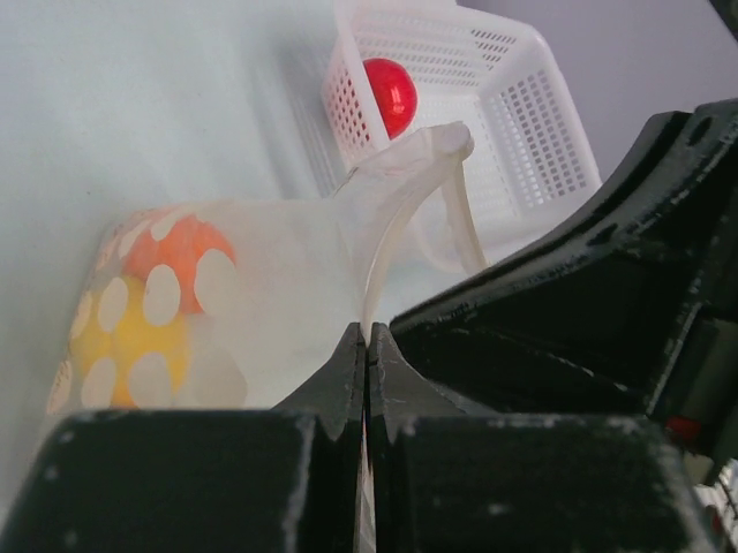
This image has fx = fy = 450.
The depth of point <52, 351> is 28.5 centimeters.
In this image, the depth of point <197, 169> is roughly 37.2 centimeters.
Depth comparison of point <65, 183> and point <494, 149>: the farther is point <494, 149>.
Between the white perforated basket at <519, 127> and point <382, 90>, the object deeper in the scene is the white perforated basket at <519, 127>.
